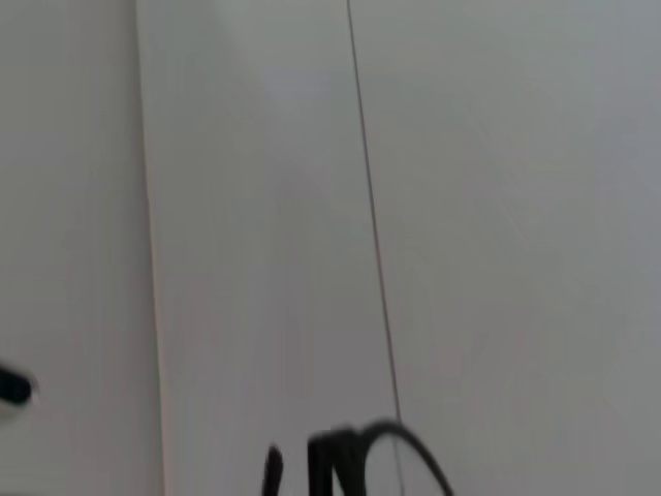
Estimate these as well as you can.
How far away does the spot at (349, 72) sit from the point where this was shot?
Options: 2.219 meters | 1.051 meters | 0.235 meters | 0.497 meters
0.497 meters
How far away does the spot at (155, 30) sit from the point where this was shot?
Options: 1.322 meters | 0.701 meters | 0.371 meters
0.701 meters
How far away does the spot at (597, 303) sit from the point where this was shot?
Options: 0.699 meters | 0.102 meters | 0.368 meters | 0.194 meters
0.368 meters
